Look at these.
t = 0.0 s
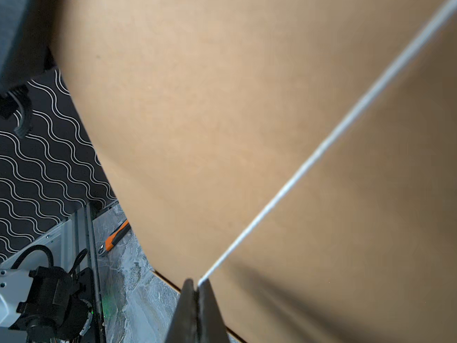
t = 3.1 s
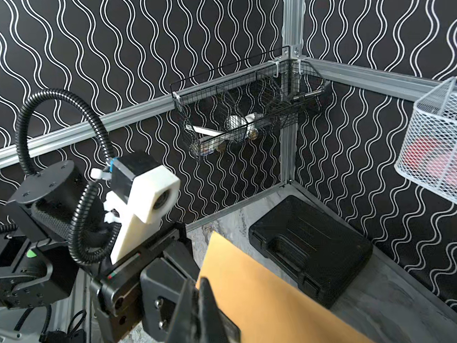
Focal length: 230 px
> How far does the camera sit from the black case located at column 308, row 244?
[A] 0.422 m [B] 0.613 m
[B] 0.613 m
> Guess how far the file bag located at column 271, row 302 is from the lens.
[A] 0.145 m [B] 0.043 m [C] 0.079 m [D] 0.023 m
[A] 0.145 m
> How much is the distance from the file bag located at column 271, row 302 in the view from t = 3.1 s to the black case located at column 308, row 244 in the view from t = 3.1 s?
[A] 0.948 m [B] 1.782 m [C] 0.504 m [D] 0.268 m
[C] 0.504 m
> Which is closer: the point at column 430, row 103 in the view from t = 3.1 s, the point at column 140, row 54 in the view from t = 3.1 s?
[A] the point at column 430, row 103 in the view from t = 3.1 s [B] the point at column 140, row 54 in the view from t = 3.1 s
[A] the point at column 430, row 103 in the view from t = 3.1 s
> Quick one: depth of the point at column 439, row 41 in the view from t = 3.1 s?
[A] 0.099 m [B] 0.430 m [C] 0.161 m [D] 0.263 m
[B] 0.430 m
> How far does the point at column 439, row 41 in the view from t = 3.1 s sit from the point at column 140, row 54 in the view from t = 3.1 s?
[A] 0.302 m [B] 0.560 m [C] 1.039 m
[B] 0.560 m
